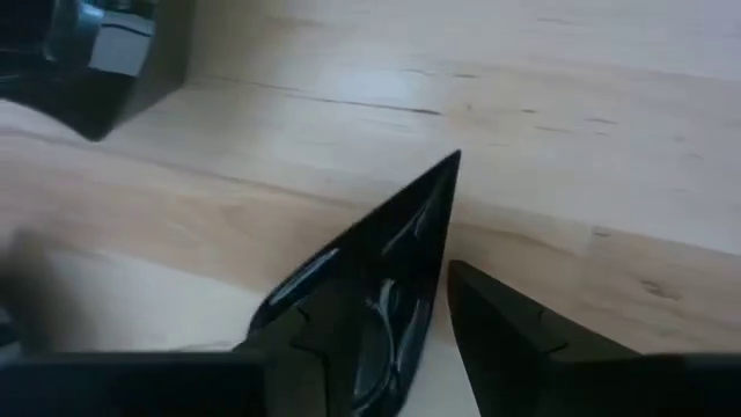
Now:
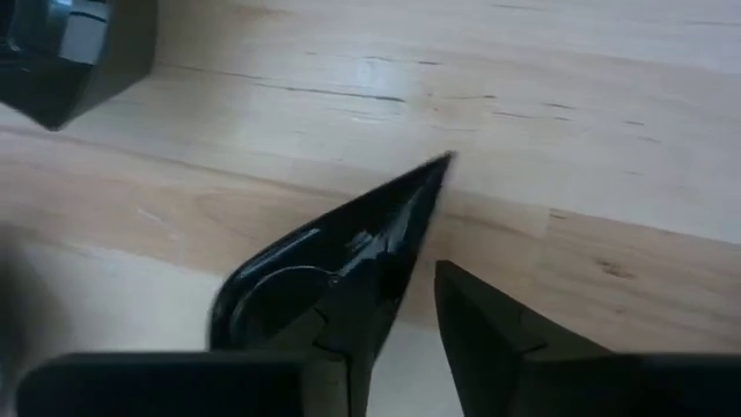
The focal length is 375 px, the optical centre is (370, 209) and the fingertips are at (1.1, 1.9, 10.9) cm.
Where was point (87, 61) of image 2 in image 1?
[127, 73]
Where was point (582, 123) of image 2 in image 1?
[625, 138]
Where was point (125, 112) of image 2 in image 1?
[158, 123]
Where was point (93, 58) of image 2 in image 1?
[136, 70]
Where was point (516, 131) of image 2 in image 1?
[555, 145]
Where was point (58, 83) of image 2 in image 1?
[99, 95]
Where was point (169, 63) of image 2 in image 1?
[203, 73]
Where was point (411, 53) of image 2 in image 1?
[448, 67]
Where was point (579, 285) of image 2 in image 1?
[622, 305]
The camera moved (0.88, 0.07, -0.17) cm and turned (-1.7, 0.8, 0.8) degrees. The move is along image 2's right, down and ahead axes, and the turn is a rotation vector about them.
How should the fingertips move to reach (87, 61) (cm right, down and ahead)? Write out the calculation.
In image 1: (127, 73)
Lens distortion: small
Without the rotation = (127, 73) rotated by (1.7, -0.8, -0.8) degrees = (115, 62)
Disparity in x = 115 − 87 = 28 px
Pixels from centre = 115 − 370 = -255 px
Depth = (focal length × move right − pixels from centre × move ahead) / disparity = (375 × 0.88 − (-255) × (-0.17)) / 28 = (330 − 43.35) / 28 = 286.65 / 28 = 10.2 cm
Right of the camera = (x − centre x) × depth / focal length = (87 − 370) × 10.2 / 375 = -7.7 cm
Down from the camera = (y − centre y) × depth / focal length = (61 − 209) × 10.2 / 375 = -4.0 cm
From the fingertips = (right, down, depth) − fingertips = (-7.7, -4.0, 10.2) − (1.1, 1.9, 10.9) = (-8.8, -5.9, -0.7) cm
Would the fingertips close on that exact spot? no
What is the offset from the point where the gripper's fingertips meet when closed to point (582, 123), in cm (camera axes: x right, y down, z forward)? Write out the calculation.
In image 1: (625, 138)
Lens distortion: small
Without the rotation = (625, 138) rotated by (1.7, -0.8, -0.8) degrees = (618, 124)
Disparity in x = 618 − 582 = 36 px
Pixels from centre = 618 − 370 = 248 px
Depth = (focal length × move right − pixels from centre × move ahead) / disparity = (375 × 0.88 − 248 × (-0.17)) / 36 = (330 − (-42.16)) / 36 = 372.16 / 36 = 10.3 cm
Right of the camera = (x − centre x) × depth / focal length = (582 − 370) × 10.3 / 375 = 5.8 cm
Down from the camera = (y − centre y) × depth / focal length = (123 − 209) × 10.3 / 375 = -2.4 cm
From the fingertips = (right, down, depth) − fingertips = (5.8, -2.4, 10.3) − (1.1, 1.9, 10.9) = (4.7, -4.3, -0.6) cm
Would the fingertips close on that exact spot? no
